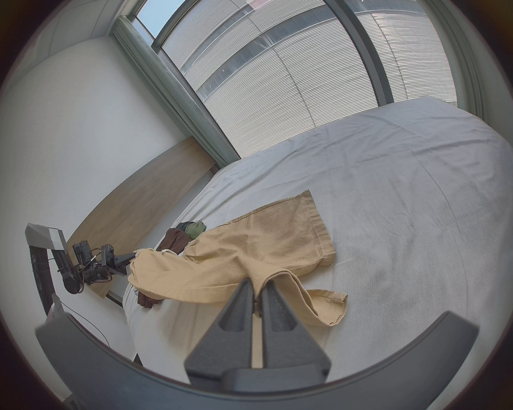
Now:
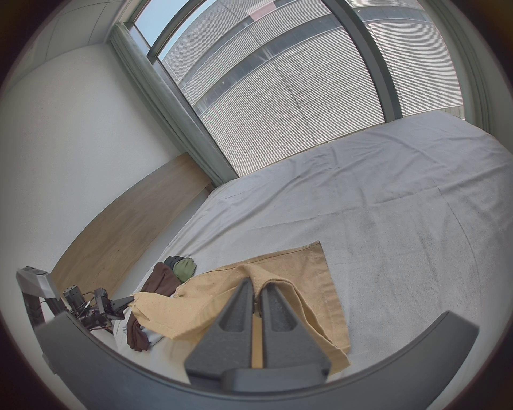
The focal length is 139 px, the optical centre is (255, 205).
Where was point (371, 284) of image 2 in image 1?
[349, 212]
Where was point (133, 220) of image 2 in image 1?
[144, 197]
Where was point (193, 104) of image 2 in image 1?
[196, 90]
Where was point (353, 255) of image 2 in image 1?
[335, 196]
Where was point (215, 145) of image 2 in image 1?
[219, 128]
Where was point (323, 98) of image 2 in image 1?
[319, 85]
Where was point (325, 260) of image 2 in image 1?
[313, 201]
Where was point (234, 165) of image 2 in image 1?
[237, 148]
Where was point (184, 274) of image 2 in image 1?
[195, 232]
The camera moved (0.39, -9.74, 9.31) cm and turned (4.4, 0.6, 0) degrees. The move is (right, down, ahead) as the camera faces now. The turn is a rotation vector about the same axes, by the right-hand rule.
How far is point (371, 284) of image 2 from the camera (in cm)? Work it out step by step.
In image 1: (349, 212)
Lens distortion: too large to triangulate
Depth ≈ 17.2 cm
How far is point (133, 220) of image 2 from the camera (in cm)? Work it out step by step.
In image 1: (144, 197)
Lens distortion: too large to triangulate
Depth ≈ 74.4 cm
